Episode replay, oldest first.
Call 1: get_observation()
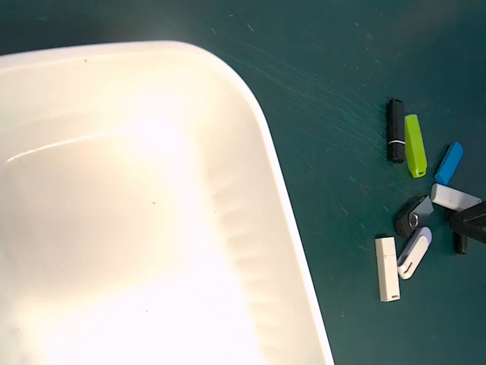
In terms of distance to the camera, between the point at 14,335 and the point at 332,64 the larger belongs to the point at 332,64.
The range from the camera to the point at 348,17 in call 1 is 351 millimeters.
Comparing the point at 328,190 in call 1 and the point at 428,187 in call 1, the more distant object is the point at 428,187 in call 1.
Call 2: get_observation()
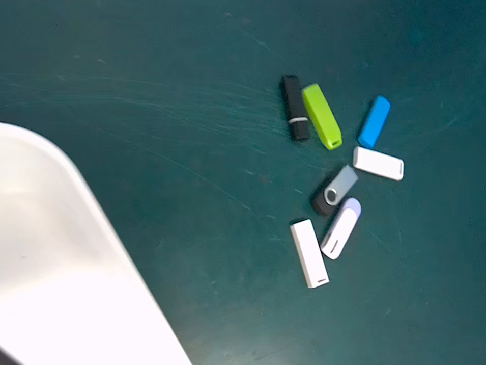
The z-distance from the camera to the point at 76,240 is 235 millimeters.
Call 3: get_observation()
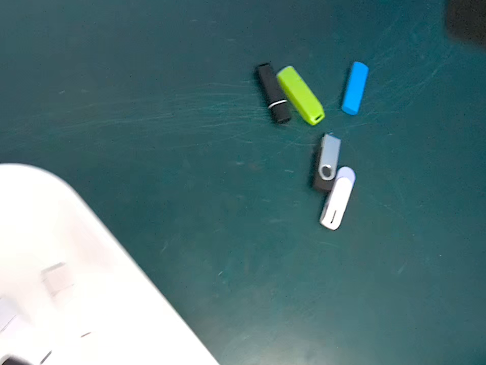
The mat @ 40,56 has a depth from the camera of 293 millimeters.
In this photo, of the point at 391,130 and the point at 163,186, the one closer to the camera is the point at 163,186.
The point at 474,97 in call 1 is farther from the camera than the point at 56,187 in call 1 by 264 millimeters.
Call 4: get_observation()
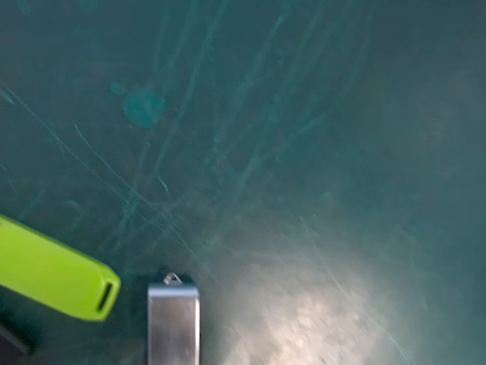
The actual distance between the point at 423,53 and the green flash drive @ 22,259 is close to 152 millimeters.
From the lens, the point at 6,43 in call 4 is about 107 millimeters away.
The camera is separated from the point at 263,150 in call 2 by 318 millimeters.
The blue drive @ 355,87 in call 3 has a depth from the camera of 378 millimeters.
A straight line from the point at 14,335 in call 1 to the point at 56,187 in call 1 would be 78 millimeters long.
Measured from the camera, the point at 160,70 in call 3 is 323 millimeters away.
